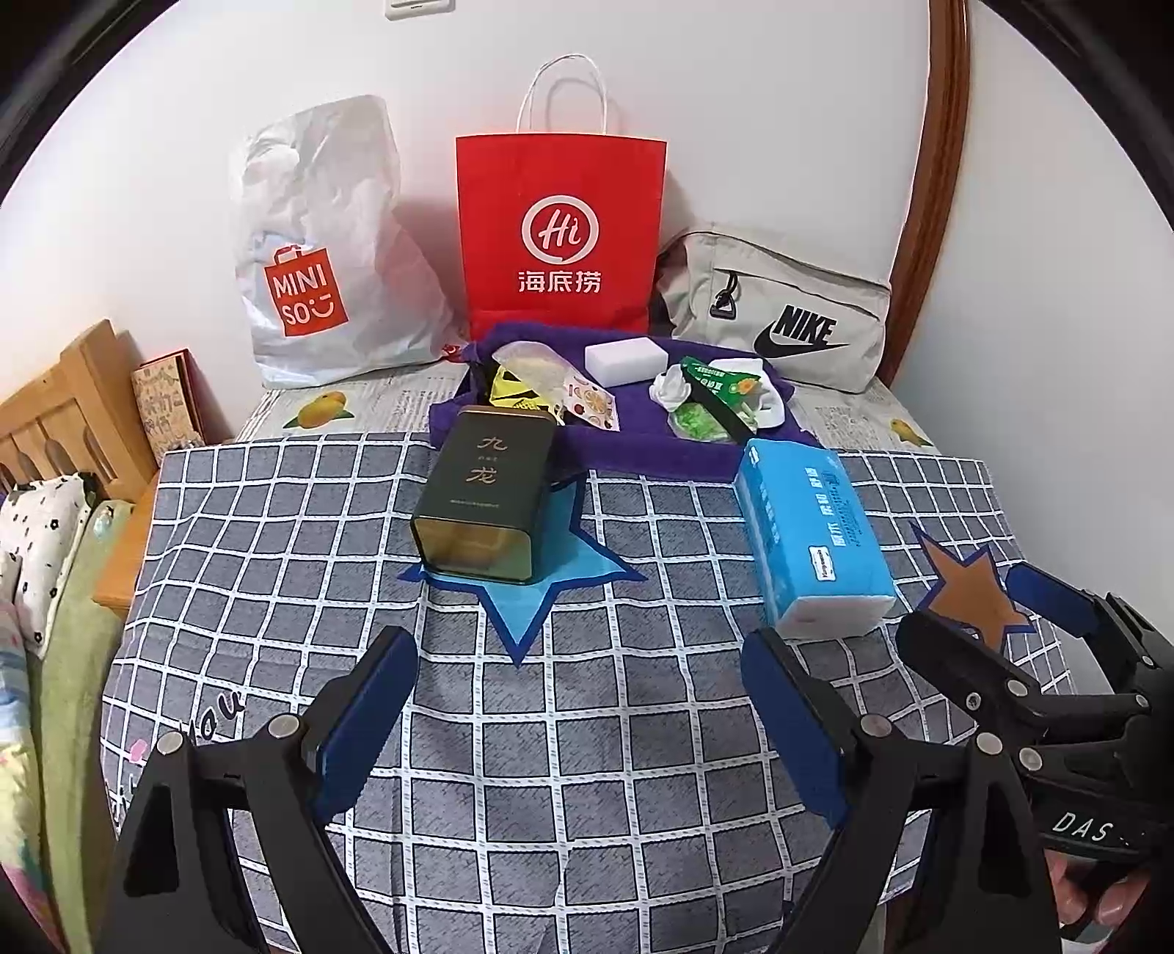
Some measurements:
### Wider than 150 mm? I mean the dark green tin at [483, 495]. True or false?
false

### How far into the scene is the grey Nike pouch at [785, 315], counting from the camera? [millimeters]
about 488 mm

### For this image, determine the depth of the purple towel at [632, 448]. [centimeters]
about 37.4 cm

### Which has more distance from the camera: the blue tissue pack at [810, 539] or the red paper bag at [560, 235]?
the red paper bag

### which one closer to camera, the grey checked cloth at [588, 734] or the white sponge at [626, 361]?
the grey checked cloth

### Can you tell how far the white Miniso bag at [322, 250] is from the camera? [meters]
about 0.335 m

